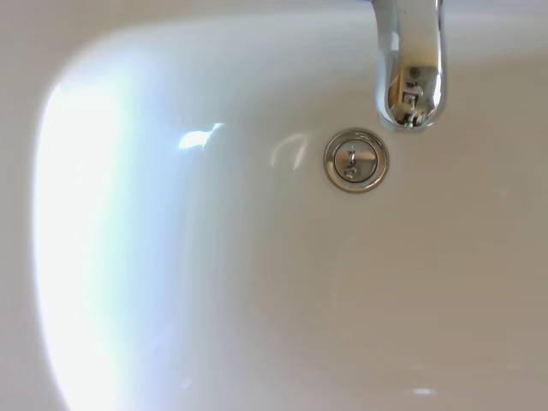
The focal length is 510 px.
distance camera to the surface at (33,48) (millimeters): 296
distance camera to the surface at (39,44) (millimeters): 296
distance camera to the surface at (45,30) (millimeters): 296
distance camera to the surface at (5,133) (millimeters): 302
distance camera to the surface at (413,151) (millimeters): 418
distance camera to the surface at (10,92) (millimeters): 302
